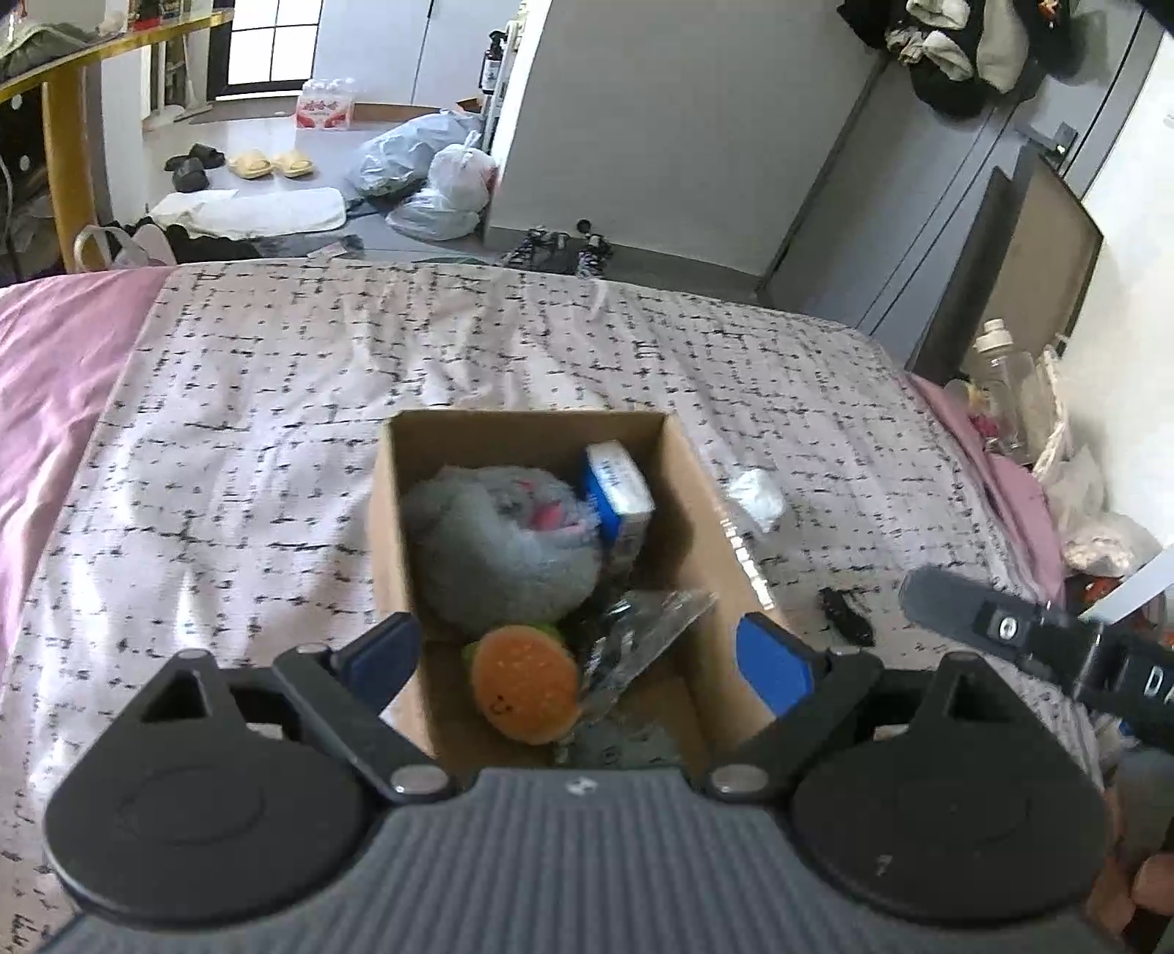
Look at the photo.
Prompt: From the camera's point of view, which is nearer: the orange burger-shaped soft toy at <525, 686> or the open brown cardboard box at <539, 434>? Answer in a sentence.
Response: Of the orange burger-shaped soft toy at <525, 686> and the open brown cardboard box at <539, 434>, the one in front from the camera's view is the orange burger-shaped soft toy.

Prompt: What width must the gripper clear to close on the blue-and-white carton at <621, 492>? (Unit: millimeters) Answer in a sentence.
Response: Measured across, the blue-and-white carton at <621, 492> comes to 29 millimeters.

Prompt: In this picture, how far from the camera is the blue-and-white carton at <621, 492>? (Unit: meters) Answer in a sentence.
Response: The camera sees the blue-and-white carton at <621, 492> at a depth of 0.273 meters.

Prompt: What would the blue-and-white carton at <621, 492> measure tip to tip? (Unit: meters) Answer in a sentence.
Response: The longest side of the blue-and-white carton at <621, 492> is approximately 0.069 meters.

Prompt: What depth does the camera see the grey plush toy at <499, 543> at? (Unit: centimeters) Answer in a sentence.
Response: From the viewpoint of this photo, the grey plush toy at <499, 543> is 24.3 centimeters away.

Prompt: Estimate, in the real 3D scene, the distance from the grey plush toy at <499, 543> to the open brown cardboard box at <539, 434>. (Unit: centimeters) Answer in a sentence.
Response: Measured point to point, the grey plush toy at <499, 543> and the open brown cardboard box at <539, 434> are 6.5 centimeters apart.

